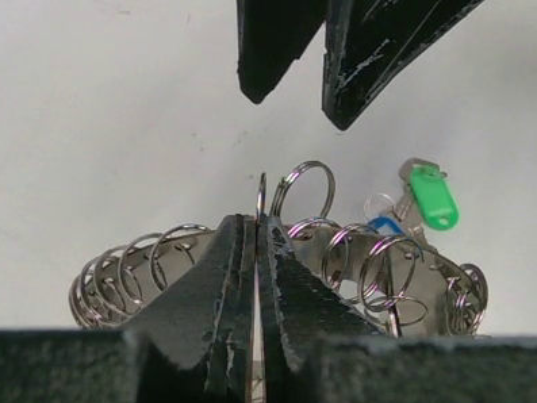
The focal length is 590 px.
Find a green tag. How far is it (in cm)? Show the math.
Location: (429, 184)
Edges: (420, 165), (447, 229)
Apparent size = sqrt((447 - 420)**2 + (229 - 165)**2) = 69 px
Physical size ~ 4.7 cm
Depth = focal length * physical size / apparent size = 590 * 4.7 / 69 = 40.2 cm
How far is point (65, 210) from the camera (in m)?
0.42
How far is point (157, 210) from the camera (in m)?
0.41
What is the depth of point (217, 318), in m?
0.08
